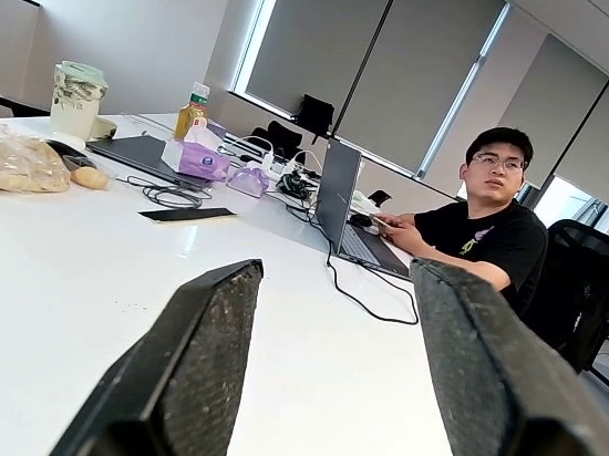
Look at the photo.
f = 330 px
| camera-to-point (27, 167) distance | 19 inches. |
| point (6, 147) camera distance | 19 inches. |
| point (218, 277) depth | 3 inches. |
